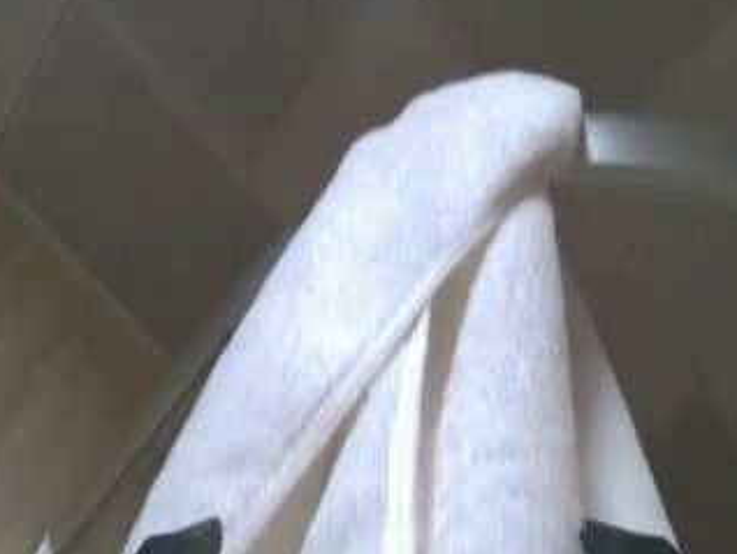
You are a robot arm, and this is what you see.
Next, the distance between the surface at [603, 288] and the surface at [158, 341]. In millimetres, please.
642
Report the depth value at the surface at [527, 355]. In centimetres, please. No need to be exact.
26
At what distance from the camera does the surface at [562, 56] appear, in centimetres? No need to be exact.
89
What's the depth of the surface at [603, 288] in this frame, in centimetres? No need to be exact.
97
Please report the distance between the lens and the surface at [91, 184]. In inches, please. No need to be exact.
41
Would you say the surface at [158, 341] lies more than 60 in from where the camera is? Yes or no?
no
